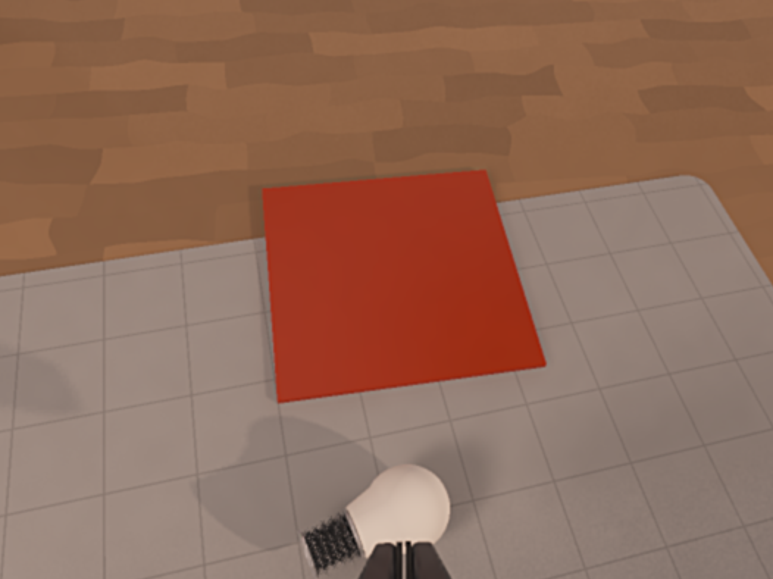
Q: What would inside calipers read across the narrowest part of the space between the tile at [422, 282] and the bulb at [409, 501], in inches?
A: 1.5
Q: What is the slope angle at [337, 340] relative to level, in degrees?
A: 0
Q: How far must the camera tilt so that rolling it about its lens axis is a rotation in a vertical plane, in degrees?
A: 57
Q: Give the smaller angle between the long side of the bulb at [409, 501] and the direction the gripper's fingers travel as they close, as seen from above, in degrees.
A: 24
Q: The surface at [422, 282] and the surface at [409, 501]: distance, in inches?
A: 4.1
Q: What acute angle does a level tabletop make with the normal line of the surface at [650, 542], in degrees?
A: 90
